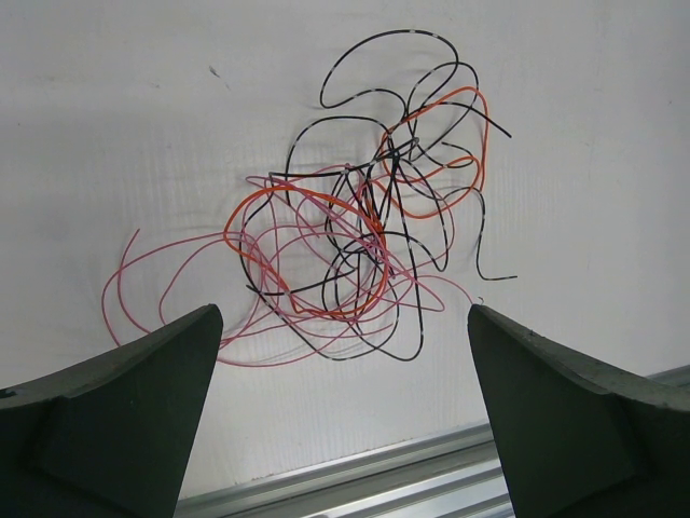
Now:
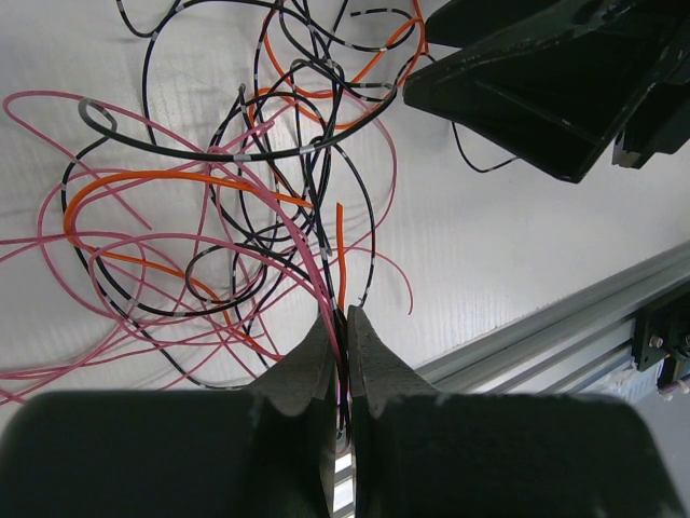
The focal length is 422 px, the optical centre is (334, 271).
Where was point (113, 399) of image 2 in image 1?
on the gripper
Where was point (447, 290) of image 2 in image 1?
hidden
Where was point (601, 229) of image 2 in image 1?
[651, 330]
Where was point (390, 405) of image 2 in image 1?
on the gripper
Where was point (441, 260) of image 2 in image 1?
hidden
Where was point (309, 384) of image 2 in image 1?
on the gripper
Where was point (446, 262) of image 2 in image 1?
hidden
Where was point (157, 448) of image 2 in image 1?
on the gripper
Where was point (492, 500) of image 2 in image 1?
on the gripper
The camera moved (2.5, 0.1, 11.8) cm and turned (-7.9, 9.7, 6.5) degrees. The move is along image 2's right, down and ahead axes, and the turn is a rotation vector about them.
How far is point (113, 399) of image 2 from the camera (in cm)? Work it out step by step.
Same point in image 1: it moves with the camera, so can't triangulate
Depth ≈ 3.4 cm
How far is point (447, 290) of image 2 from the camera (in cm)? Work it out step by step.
Same point in image 1: hidden, so can't triangulate
Depth ≈ 26.8 cm
